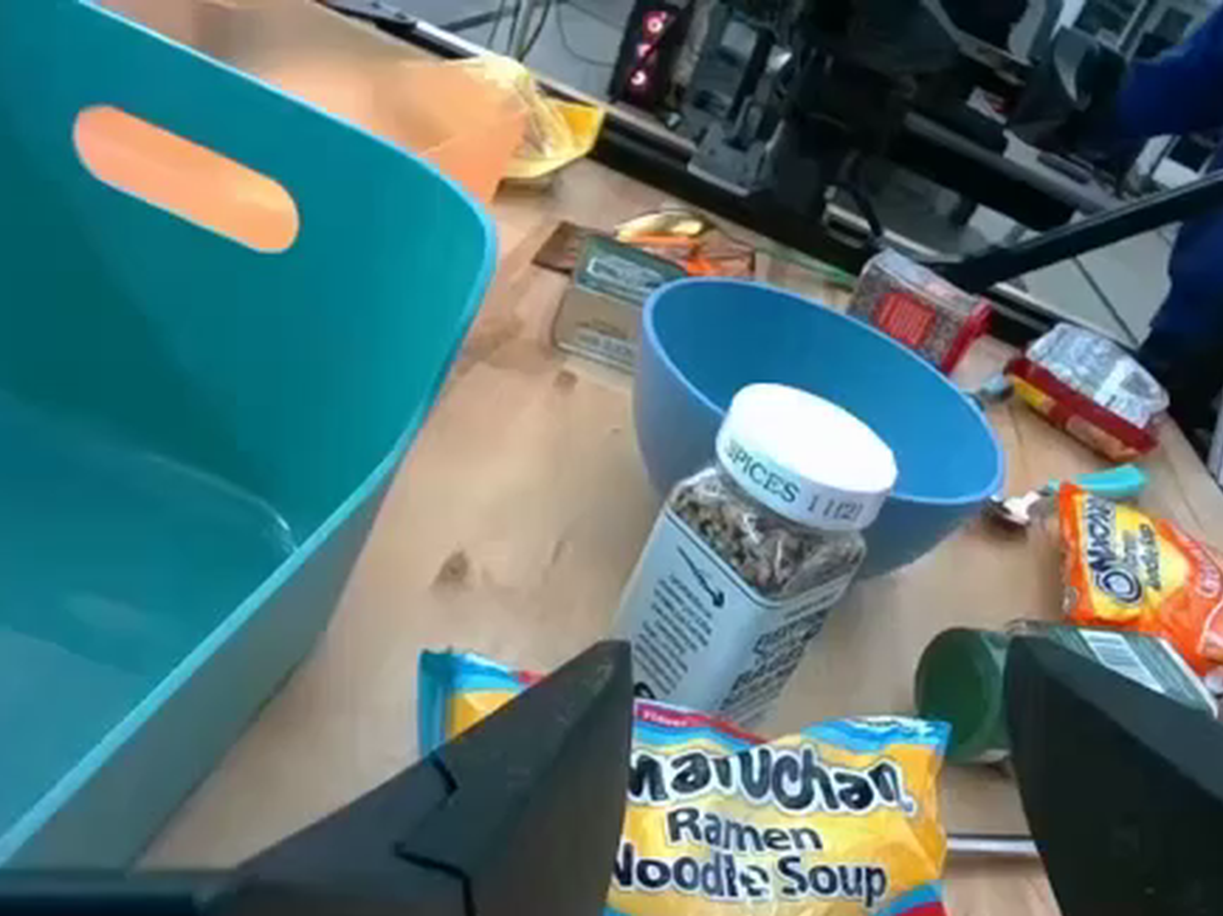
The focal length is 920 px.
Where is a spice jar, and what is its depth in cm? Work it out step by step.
Location: (753, 548)
Endpoints: (665, 503), (830, 607)
Span in pixels = √((830 - 665)² + (607 - 503)²) = 195 px
Actual span ≈ 5.0 cm
Depth = focal length · actual span / span in pixels = 920 · 5.0 / 195 = 23.6 cm
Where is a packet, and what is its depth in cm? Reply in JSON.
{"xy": [1148, 582], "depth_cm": 40.3}
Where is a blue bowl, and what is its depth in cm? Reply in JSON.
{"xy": [736, 333], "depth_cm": 39.8}
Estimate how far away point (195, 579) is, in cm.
24.5
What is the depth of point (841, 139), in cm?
67.1
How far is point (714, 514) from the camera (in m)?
0.223
